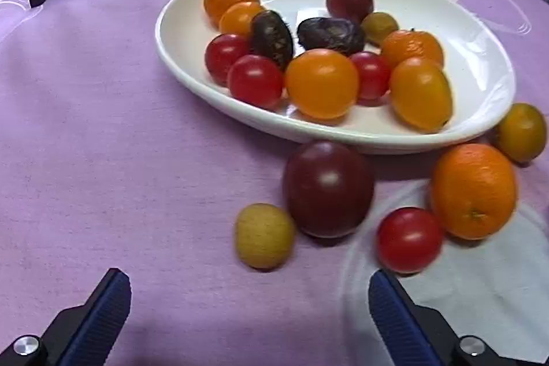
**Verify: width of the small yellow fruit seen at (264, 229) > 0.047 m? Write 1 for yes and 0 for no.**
0

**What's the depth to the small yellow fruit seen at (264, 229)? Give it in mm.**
Approximately 136 mm.

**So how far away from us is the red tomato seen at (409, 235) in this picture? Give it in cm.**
Approximately 13.1 cm.

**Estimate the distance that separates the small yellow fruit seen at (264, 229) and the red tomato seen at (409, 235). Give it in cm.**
Approximately 5.8 cm.

